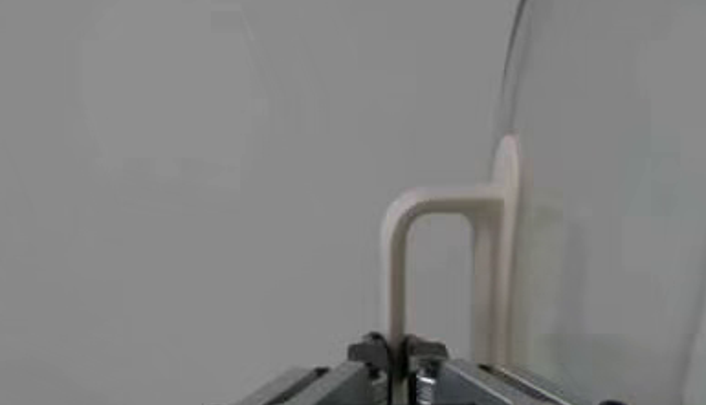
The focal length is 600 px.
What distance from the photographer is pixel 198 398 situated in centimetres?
66.6

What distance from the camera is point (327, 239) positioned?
60.7 centimetres

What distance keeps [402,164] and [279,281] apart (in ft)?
0.578

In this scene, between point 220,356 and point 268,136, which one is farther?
point 220,356

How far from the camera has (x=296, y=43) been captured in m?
0.559

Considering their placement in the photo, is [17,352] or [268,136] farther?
[17,352]

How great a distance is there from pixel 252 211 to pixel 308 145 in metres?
0.089

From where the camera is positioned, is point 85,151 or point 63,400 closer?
point 85,151

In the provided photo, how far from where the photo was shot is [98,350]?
0.657m

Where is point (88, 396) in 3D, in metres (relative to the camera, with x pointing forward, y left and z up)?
(0.674, 0.295, -0.217)

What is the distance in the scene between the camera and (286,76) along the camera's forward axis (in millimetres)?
568

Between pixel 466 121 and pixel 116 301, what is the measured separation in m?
0.408

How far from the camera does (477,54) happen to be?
0.550 meters

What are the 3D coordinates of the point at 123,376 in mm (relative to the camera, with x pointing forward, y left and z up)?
(666, 253, -192)

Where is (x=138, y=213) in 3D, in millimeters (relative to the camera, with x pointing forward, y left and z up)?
(608, 215, -11)

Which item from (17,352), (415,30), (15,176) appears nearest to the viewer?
(415,30)

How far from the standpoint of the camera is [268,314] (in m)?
0.635

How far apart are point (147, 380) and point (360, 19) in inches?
17.62

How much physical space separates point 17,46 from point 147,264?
24.2 centimetres

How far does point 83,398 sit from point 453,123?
505 mm

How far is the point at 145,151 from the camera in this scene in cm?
58.6

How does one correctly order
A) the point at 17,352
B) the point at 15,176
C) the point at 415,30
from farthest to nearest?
the point at 17,352, the point at 15,176, the point at 415,30

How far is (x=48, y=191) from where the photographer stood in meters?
0.607
